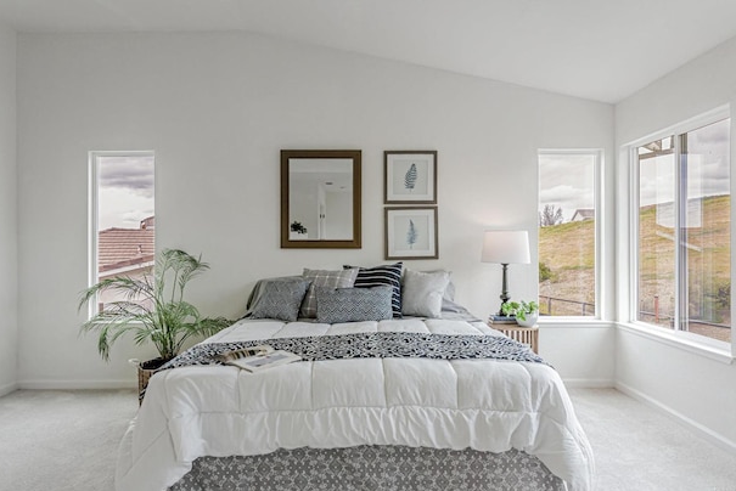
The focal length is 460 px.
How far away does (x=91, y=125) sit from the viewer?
4020 millimetres

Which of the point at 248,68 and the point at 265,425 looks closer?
the point at 265,425

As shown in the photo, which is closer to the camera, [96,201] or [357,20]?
[357,20]

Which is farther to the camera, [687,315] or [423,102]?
[423,102]

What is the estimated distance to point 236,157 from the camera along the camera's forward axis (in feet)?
13.2

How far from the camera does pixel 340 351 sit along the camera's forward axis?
7.32ft

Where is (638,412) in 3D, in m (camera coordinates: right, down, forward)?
(1.99, 1.23, 3.37)

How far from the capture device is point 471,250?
405 centimetres

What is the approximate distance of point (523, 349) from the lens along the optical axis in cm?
233

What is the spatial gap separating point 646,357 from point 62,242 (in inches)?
195

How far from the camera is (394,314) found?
340 cm

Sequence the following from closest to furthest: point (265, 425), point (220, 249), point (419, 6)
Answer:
point (265, 425), point (419, 6), point (220, 249)

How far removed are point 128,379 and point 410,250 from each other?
2.71m

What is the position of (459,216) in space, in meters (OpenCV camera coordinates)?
(0.81, -0.25, 4.06)

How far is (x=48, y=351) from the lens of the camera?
3.99 metres

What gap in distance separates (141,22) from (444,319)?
347 cm

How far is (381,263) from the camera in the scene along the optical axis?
13.3ft

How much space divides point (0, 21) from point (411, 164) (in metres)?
3.63

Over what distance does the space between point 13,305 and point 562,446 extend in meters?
4.41

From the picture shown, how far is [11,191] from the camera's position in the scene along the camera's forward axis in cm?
394

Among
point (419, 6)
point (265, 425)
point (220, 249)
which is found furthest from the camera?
point (220, 249)

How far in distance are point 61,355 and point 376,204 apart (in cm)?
305

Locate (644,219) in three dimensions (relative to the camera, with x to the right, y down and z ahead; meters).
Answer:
(2.27, -0.21, 3.79)
